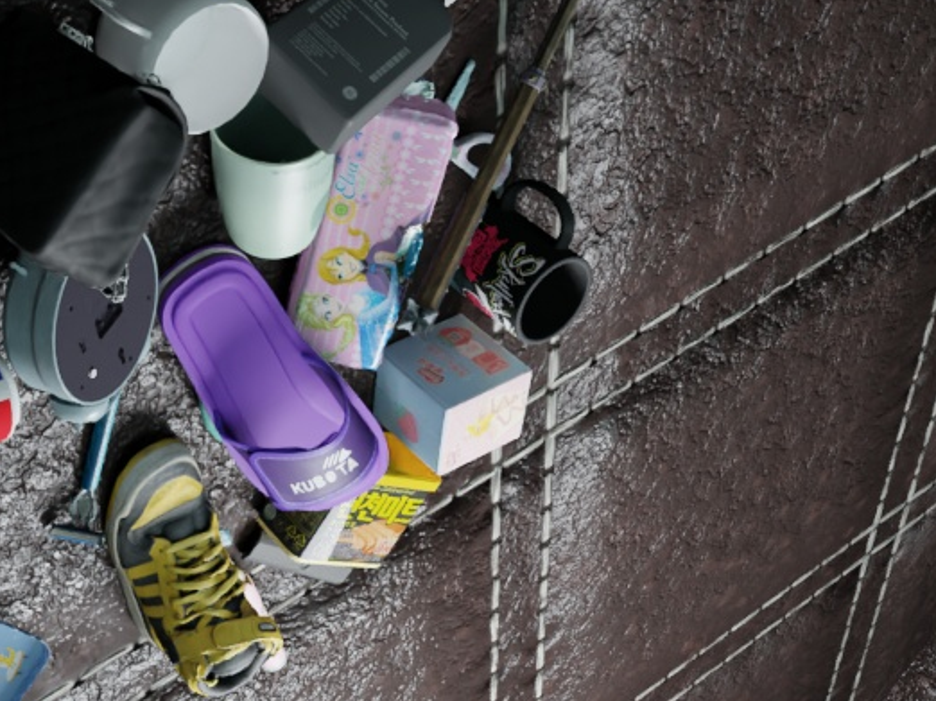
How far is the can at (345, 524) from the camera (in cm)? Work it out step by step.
Edge pixels: (253, 561), (423, 461)
Real size across the view ≈ 16.9 cm
Apparent size = √((423 - 253)² + (561 - 461)²) = 197 px
Focal length ≈ 1650 px
Depth = focal length × real size / apparent size = 1650 × 16.9 / 197 = 141.5 cm
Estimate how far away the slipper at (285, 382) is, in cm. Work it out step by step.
Edge pixels: (172, 268), (355, 498)
Real size across the view ≈ 21.8 cm
Apparent size = √((355 - 172)² + (498 - 268)²) = 294 px
Depth = focal length × real size / apparent size = 1650 × 21.8 / 294 = 122.3 cm
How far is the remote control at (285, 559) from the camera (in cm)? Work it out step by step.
Edge pixels: (256, 541), (346, 581)
Real size across the view ≈ 8.7 cm
Apparent size = √((346 - 256)² + (581 - 541)²) = 98 px
Depth = focal length × real size / apparent size = 1650 × 8.7 / 98 = 146.5 cm
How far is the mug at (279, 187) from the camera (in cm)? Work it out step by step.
Edge pixels: (262, 95), (262, 260)
Real size across the view ≈ 11.3 cm
Apparent size = 260 - 95 = 165 px
Depth = focal length × real size / apparent size = 1650 × 11.3 / 165 = 113.0 cm
